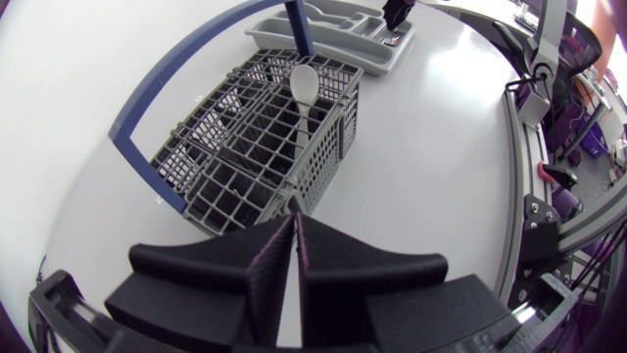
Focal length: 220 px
camera range to the spoon at (306,82) - 194mm
range to the point at (479,207) - 234mm
the basket at (256,147) range from camera - 184mm
the point at (204,81) camera distance - 468mm
camera-to-point at (464,236) distance - 220mm
camera proximity the point at (189,23) vs the point at (244,128) - the point at (244,128)
straight-line distance the point at (453,51) to the point at (340,198) - 501mm
